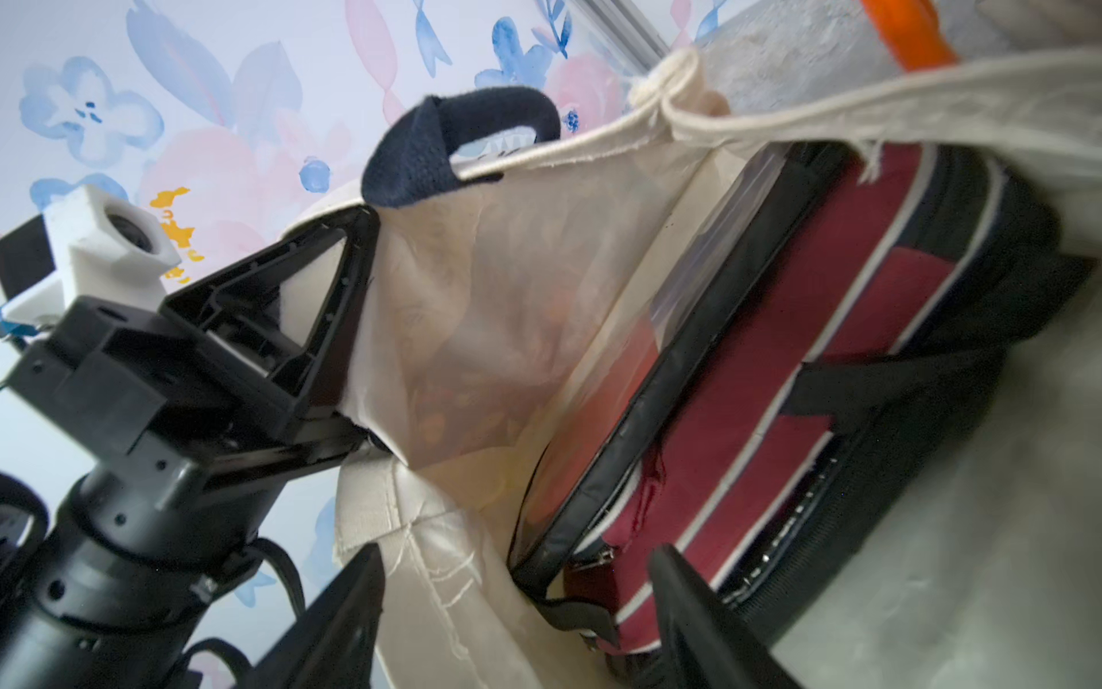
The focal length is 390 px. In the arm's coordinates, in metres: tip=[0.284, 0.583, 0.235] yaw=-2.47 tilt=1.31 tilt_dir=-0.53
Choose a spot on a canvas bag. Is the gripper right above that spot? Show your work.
Canvas bag: pixel (426, 520)
Spot straight below the gripper: (738, 597)
Gap right in the picture ≈ -0.091 m
Gap up in the picture ≈ 0.029 m
Picture right, in the arm's axes = (cos(yaw), sin(yaw)) = (cos(-2.47), sin(-2.47)) = (-0.783, -0.622)
Picture up, in the arm's axes = (-sin(yaw), cos(yaw)) = (0.622, -0.783)
Move = gap right × picture right + gap up × picture up = -0.091 × (-0.783, -0.622) + 0.029 × (0.622, -0.783) = (0.089, 0.034) m
New position = tip + move = (0.284, 0.583) + (0.089, 0.034) = (0.373, 0.617) m
Distance to move = √(0.089² + 0.034²) = 0.095 m
Lined up (within 0.02 m)? 0.095 ≥ 0.02, so no
